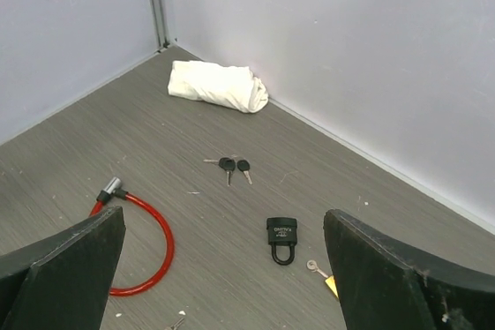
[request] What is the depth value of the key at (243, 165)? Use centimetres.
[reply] 76.4
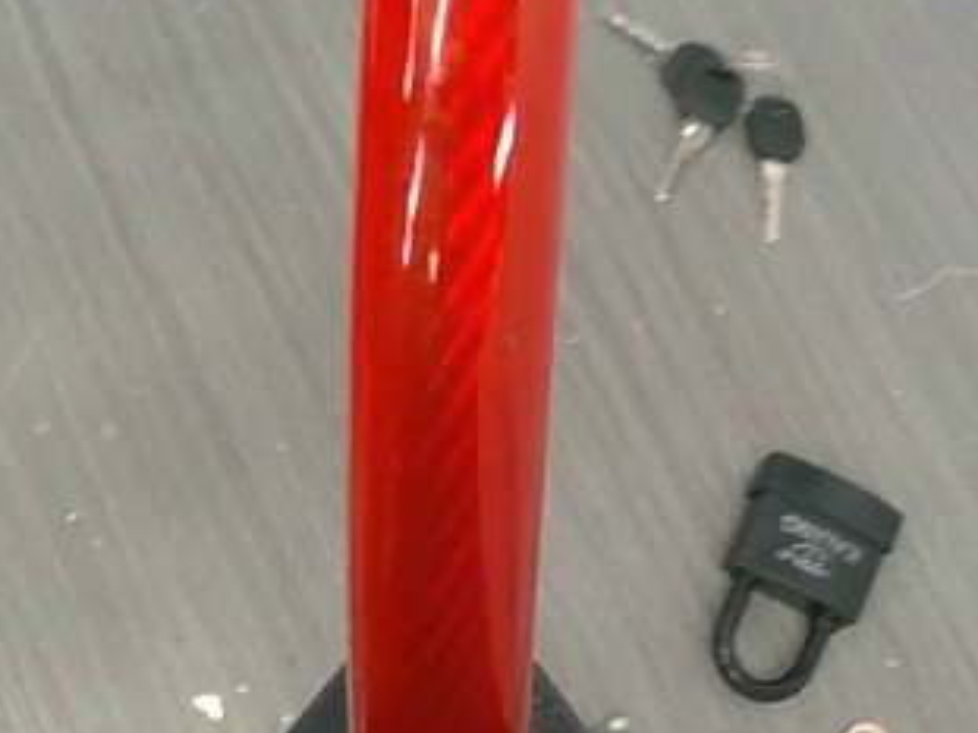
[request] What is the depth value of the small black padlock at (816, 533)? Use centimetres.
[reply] 45.6
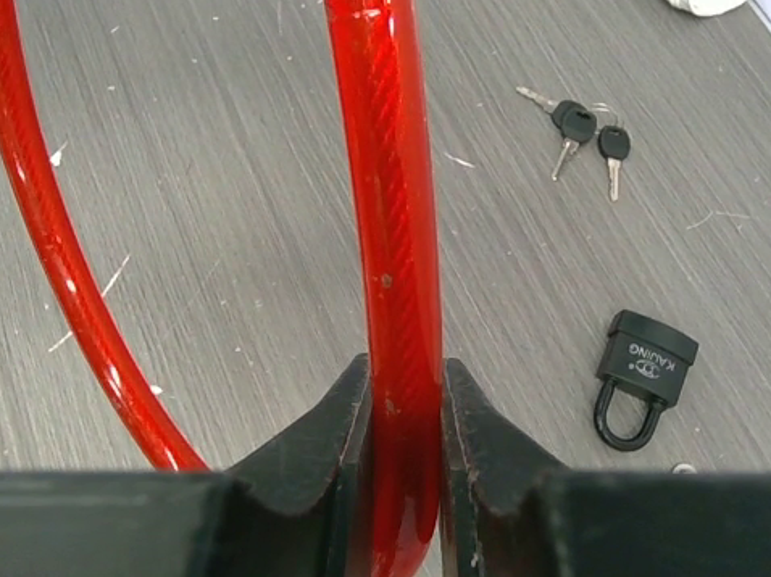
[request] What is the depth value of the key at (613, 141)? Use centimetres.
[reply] 49.9
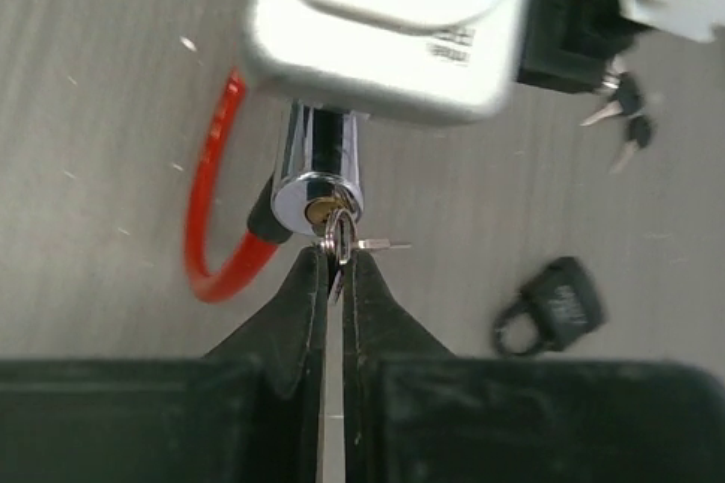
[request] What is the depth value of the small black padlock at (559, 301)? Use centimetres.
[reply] 42.2
